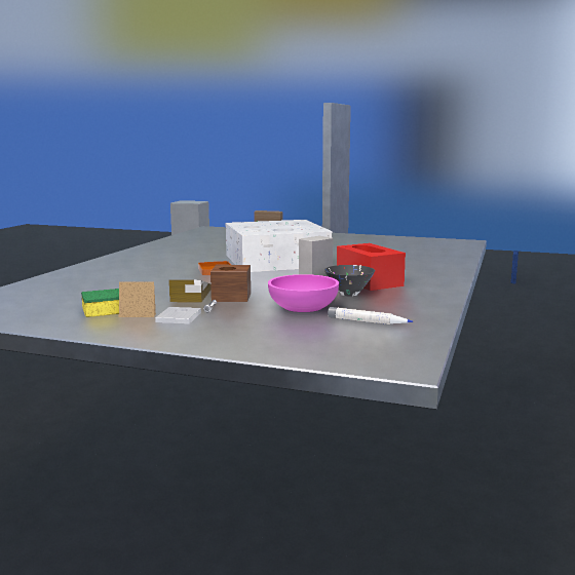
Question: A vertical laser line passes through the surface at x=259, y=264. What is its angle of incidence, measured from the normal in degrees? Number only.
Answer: 90

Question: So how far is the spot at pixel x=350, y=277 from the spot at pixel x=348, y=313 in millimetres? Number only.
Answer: 130

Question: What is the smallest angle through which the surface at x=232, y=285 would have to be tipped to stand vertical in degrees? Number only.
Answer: 0

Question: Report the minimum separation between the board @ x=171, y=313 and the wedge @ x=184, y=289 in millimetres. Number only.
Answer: 59

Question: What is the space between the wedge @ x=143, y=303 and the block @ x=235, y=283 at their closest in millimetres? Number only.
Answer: 113

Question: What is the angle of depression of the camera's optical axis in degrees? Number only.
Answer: 14

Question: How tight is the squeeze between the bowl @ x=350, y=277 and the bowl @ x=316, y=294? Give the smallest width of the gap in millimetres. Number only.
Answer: 17

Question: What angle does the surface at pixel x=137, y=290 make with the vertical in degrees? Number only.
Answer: 16

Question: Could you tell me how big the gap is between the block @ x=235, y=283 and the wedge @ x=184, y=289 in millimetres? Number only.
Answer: 15

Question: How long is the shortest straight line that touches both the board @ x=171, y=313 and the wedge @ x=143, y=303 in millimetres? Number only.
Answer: 14

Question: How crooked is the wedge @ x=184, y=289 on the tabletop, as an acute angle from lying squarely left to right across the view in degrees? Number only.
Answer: 86

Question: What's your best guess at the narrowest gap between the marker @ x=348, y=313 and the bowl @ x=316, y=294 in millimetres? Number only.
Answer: 17

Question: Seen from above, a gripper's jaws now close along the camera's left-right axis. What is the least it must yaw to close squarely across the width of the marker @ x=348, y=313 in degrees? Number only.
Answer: 66

